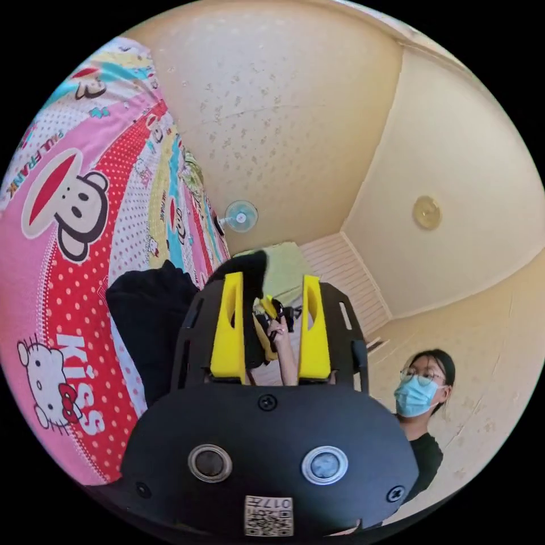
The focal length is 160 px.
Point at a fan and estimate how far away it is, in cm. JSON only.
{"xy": [241, 216], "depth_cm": 167.1}
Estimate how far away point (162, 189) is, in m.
0.48
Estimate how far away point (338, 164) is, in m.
1.79
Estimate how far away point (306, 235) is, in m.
3.14
